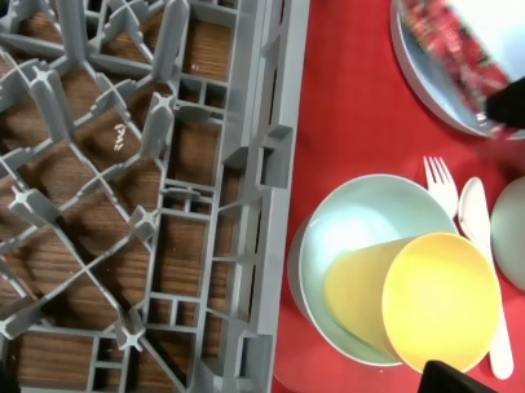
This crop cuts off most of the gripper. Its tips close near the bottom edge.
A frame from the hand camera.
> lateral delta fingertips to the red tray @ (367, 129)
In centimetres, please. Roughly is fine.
right 11 cm
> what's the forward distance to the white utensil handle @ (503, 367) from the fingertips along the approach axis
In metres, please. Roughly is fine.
0.17 m
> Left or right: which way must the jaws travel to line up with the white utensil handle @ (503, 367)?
right
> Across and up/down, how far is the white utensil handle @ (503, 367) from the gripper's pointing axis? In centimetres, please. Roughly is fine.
right 22 cm, down 16 cm
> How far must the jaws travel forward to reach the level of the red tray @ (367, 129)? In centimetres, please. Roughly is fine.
25 cm
